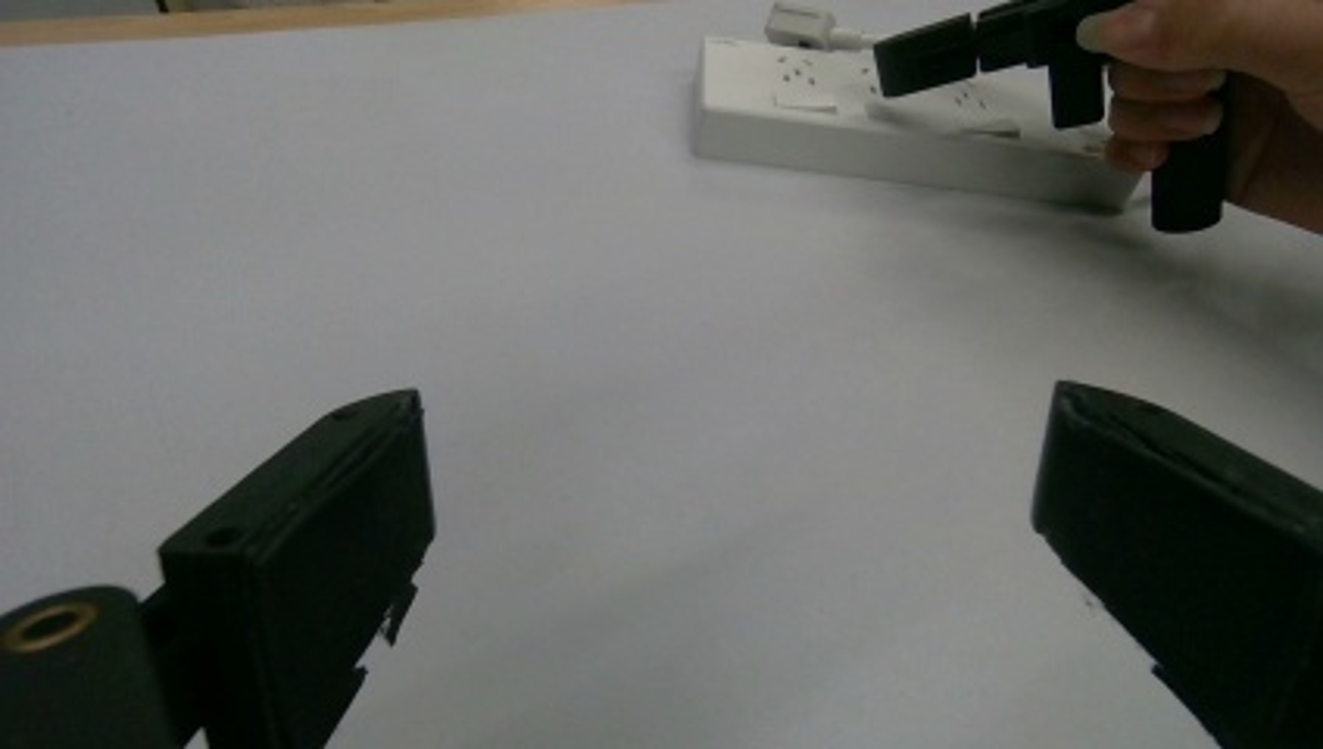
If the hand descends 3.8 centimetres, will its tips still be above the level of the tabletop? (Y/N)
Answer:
Y.
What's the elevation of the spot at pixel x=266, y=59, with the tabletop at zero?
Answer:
About 0 centimetres.
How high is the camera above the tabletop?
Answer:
About 16 centimetres.
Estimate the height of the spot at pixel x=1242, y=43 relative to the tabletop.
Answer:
About 9 centimetres.
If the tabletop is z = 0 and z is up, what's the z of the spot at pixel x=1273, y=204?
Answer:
About 3 centimetres.
